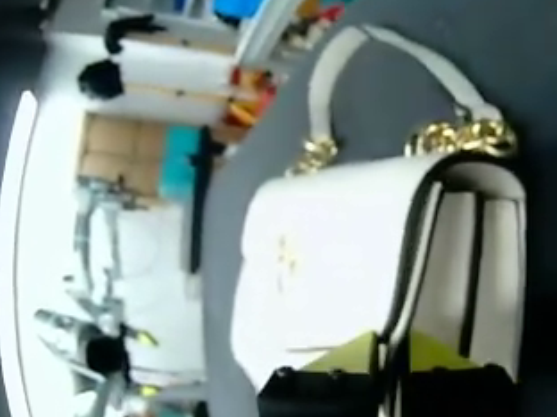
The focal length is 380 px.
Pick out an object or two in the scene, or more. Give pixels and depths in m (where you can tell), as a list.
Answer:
- pale handle (324, 84)
- bag (486, 280): 0.113 m

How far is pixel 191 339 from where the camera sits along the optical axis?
305.9cm

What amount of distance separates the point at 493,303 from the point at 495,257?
0.054 ft

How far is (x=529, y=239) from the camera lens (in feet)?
0.355

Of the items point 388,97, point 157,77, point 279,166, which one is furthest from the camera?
point 157,77

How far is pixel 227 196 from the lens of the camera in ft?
2.443

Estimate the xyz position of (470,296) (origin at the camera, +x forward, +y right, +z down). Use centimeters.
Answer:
(11.3, 6.3, 3.1)

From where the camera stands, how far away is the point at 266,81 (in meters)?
3.659

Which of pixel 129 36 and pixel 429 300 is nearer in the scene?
pixel 429 300

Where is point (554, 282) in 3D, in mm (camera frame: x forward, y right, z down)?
(97, 87, 26)

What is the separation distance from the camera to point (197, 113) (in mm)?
3688

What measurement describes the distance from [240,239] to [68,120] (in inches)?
141.31

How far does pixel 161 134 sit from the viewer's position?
3590 mm

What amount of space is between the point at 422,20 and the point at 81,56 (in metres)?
4.276

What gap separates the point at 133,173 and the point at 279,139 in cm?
327.6

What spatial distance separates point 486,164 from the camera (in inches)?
4.19

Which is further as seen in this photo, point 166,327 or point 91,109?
point 91,109

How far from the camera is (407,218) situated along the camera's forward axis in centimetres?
10.9
